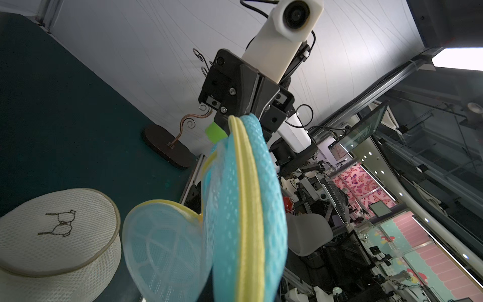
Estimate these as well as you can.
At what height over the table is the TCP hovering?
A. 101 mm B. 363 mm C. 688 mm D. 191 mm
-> B
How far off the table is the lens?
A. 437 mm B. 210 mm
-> A
